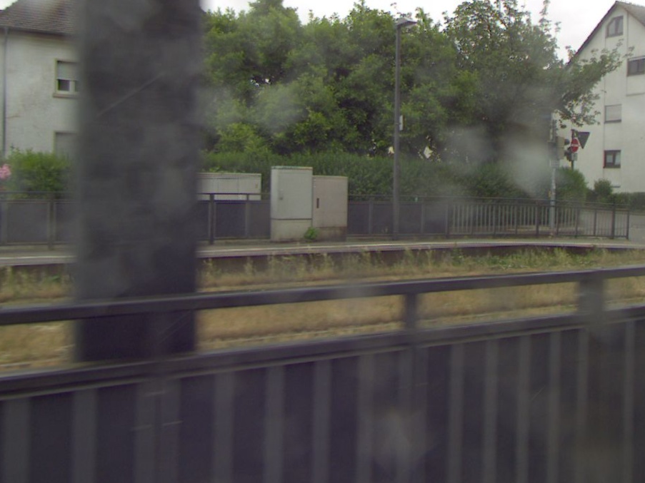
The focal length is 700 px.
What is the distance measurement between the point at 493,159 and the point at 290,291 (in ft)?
57.3

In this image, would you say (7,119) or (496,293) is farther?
(7,119)

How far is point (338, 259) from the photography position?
1185 centimetres

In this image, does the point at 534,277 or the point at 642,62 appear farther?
the point at 642,62

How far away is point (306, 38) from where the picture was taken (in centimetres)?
2411

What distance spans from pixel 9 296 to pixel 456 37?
1997 centimetres

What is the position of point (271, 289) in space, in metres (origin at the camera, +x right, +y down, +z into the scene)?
(-0.65, 0.58, 9.15)

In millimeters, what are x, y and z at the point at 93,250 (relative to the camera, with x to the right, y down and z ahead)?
(-3322, 120, 10300)

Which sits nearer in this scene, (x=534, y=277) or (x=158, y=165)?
(x=158, y=165)

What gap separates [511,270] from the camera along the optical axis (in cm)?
1127

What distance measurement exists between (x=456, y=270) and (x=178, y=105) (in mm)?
9705

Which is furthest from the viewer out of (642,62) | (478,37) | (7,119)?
(642,62)

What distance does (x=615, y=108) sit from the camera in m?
43.3

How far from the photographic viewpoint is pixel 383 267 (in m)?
11.2

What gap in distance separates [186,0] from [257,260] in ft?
31.9

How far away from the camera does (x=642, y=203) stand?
124ft

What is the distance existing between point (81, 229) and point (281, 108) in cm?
1026

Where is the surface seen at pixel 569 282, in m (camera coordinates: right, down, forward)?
(3.43, 0.54, 9.81)

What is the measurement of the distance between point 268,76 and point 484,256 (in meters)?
13.9

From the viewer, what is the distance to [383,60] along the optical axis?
24.3 metres

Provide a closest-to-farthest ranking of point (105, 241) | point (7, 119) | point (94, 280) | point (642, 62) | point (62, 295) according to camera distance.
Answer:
point (62, 295), point (94, 280), point (105, 241), point (7, 119), point (642, 62)

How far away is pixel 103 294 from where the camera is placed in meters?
8.50

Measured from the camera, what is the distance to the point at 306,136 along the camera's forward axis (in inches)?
867
